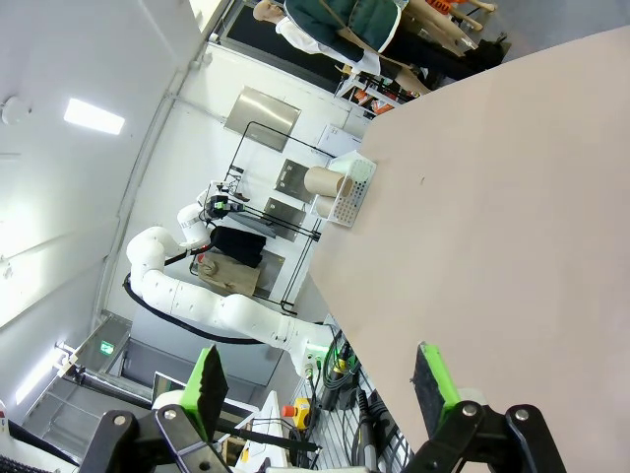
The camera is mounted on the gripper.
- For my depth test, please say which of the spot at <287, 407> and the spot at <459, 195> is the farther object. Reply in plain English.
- Comparing the spot at <459, 195> and the spot at <287, 407>, the more distant object is the spot at <287, 407>.
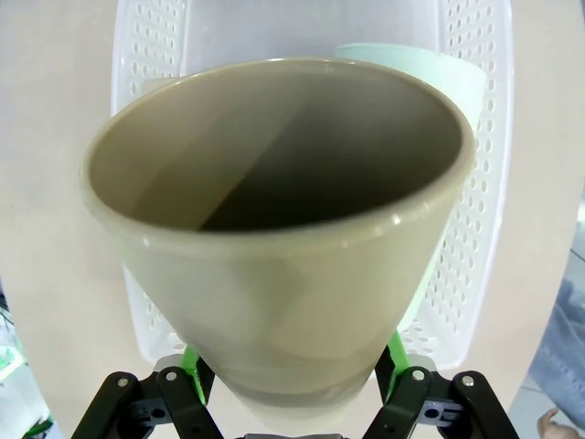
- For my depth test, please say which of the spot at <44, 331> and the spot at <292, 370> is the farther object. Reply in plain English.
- Comparing the spot at <292, 370> and the spot at <44, 331>, the more distant object is the spot at <44, 331>.
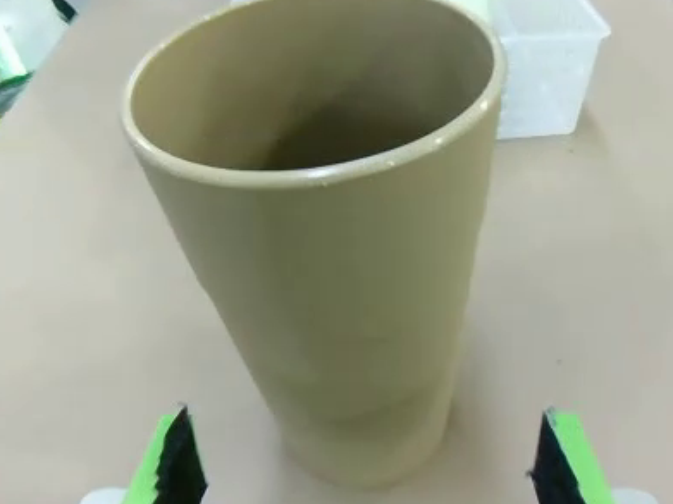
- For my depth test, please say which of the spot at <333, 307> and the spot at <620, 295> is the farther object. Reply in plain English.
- Comparing the spot at <620, 295> and the spot at <333, 307>, the more distant object is the spot at <620, 295>.
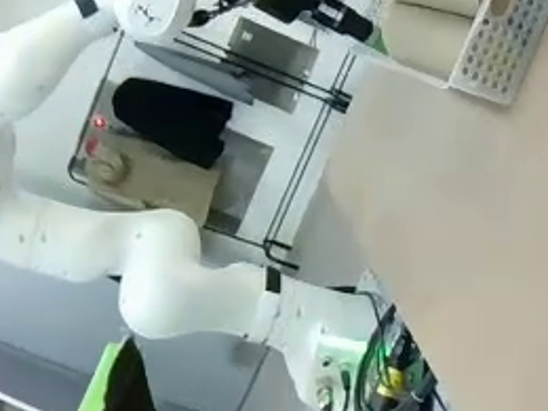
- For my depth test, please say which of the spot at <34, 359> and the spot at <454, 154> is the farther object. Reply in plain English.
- Comparing the spot at <454, 154> and the spot at <34, 359>, the more distant object is the spot at <34, 359>.
